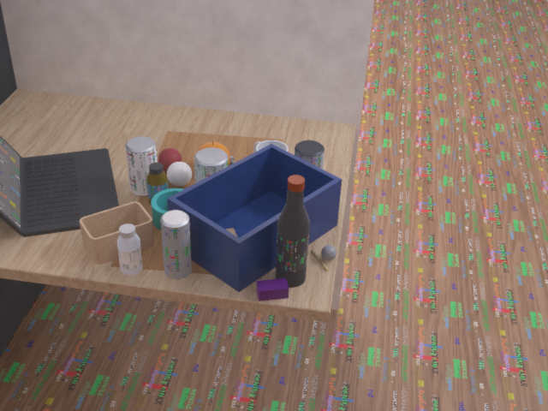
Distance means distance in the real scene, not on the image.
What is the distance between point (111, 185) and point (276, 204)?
14.82 inches

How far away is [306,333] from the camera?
224.2 centimetres

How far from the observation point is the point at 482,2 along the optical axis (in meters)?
4.686

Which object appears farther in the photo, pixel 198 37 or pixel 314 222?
pixel 198 37

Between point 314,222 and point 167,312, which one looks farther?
point 167,312

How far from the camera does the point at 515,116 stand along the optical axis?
3.436 meters

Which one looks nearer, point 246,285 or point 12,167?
point 246,285

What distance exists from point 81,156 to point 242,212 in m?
0.443

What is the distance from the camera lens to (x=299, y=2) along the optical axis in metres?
1.768

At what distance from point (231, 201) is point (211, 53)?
19.85 inches

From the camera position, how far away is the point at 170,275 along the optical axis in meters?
1.400

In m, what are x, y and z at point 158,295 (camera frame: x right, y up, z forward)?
(-0.222, -0.174, 1.396)

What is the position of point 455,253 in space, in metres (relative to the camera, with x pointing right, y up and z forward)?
(0.649, -0.173, 2.583)

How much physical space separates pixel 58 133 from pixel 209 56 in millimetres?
434

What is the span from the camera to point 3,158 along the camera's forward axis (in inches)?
63.84

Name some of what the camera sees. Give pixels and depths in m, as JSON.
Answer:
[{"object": "ball", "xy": [179, 174], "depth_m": 1.631}, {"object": "can", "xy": [176, 244], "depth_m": 1.353}]

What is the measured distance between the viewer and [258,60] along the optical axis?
1.873 meters

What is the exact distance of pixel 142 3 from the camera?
1.834 metres
